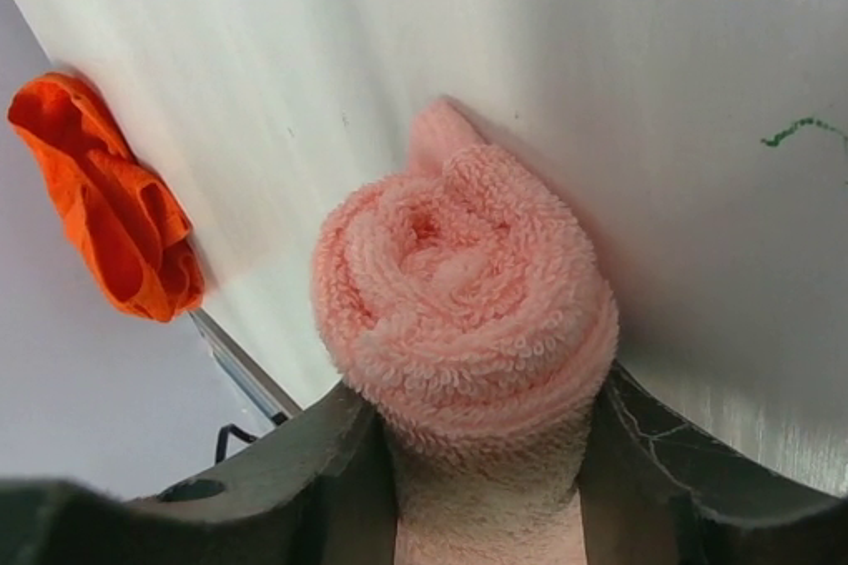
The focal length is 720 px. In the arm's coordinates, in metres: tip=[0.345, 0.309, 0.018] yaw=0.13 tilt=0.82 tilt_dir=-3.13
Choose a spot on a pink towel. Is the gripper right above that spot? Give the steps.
Pink towel: pixel (459, 291)
Where the gripper would land: (539, 314)
Error right in the image ~ 0.007 m (as if seen from straight overhead; perspective puts the point's pixel left of the landing spot)
Error up in the image ~ 0.033 m
Image right, in the arm's axes = (cos(yaw), sin(yaw)) = (cos(0.13), sin(0.13)) = (0.992, 0.130)
Image up, in the arm's axes = (-sin(yaw), cos(yaw)) = (-0.130, 0.992)
Move = error right * image right + error up * image up = 0.007 * (0.992, 0.130) + 0.033 * (-0.130, 0.992) = (0.003, 0.034) m
New position = tip + move = (0.345, 0.309) + (0.003, 0.034) = (0.348, 0.343) m
Length of the move = sqrt(0.003**2 + 0.034**2) = 0.034 m
Lined up (within 0.02 m)? 0.034 >= 0.02, so no
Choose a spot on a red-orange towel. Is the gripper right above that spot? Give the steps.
Red-orange towel: pixel (117, 208)
Where the gripper would land: (539, 314)
Error right in the image ~ -0.367 m
Error up in the image ~ -0.194 m (as if seen from straight overhead; perspective puts the point's pixel above the landing spot)
Image right, in the arm's axes = (cos(yaw), sin(yaw)) = (cos(0.13), sin(0.13)) = (0.992, 0.130)
Image up, in the arm's axes = (-sin(yaw), cos(yaw)) = (-0.130, 0.992)
Move = error right * image right + error up * image up = -0.367 * (0.992, 0.130) + (-0.194) * (-0.130, 0.992) = (-0.339, -0.240) m
New position = tip + move = (0.345, 0.309) + (-0.339, -0.240) = (0.006, 0.069) m
Length of the move = sqrt((-0.339)**2 + (-0.240)**2) = 0.415 m
Lined up (within 0.02 m)? 0.415 >= 0.02, so no
